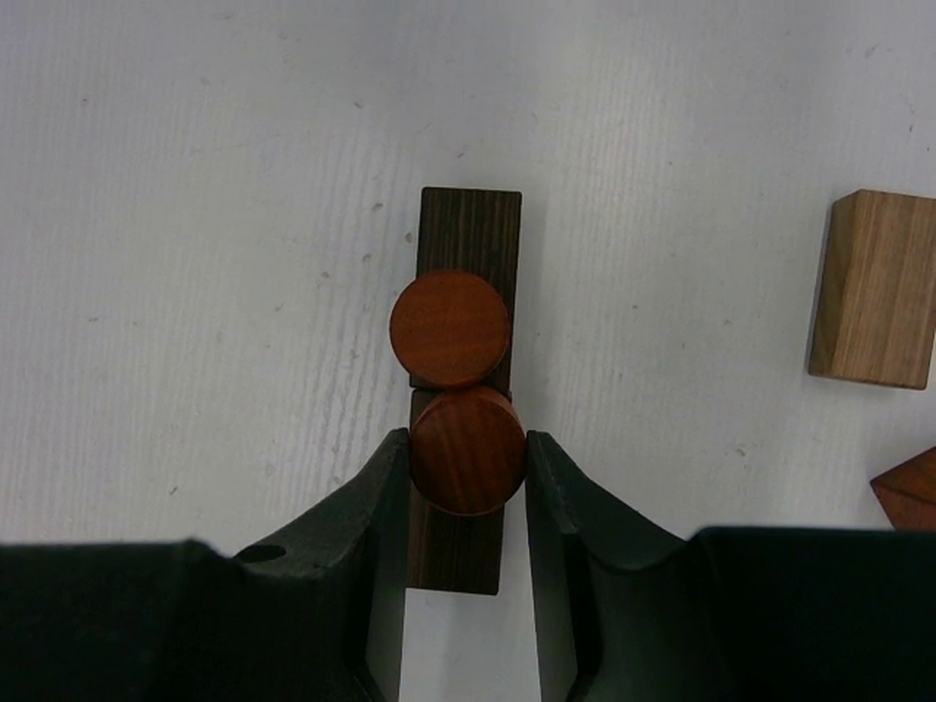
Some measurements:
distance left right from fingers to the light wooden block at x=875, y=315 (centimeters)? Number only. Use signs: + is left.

-12.2

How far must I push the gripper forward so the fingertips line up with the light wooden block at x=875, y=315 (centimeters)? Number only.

4.0

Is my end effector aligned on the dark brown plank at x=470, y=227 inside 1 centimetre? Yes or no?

No

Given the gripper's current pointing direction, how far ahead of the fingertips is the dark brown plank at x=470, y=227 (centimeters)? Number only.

5.0

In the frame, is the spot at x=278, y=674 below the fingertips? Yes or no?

Yes

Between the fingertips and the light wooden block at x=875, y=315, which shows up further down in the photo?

The fingertips

